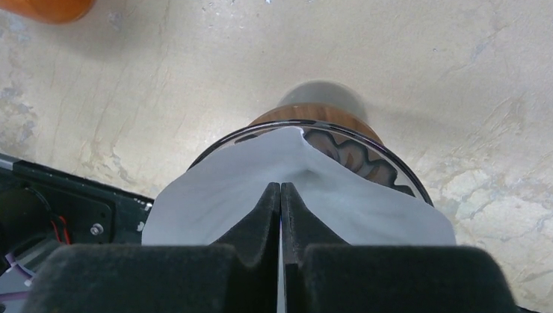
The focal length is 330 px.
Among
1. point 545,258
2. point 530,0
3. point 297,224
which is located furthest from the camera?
point 545,258

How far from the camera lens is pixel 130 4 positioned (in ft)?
1.011

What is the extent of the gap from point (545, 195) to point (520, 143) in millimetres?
60

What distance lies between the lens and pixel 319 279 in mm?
32

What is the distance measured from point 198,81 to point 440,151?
0.243m

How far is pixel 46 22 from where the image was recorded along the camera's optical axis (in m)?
0.308

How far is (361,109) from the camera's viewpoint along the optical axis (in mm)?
304

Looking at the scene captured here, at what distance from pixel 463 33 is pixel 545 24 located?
63mm

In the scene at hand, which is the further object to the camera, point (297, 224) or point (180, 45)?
point (180, 45)

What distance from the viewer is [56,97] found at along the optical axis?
35.1 centimetres

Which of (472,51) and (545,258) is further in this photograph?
(545,258)

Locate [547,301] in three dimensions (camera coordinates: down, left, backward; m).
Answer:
(0.153, -0.286, -0.333)

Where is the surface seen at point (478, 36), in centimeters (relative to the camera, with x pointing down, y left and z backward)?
(-10.2, -17.2, -26.9)

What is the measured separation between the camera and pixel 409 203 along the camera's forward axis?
10.2cm

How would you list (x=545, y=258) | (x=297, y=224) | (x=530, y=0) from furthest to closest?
(x=545, y=258) > (x=530, y=0) > (x=297, y=224)

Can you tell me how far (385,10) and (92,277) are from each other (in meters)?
0.300

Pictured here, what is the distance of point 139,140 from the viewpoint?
35.1 cm

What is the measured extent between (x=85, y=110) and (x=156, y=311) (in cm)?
37.9

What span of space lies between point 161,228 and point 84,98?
291 mm

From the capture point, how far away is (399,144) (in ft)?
1.010

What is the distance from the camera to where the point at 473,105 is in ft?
0.940

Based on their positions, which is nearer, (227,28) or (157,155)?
(227,28)

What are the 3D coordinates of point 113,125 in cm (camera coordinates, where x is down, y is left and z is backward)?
(-3.4, 17.5, -35.0)
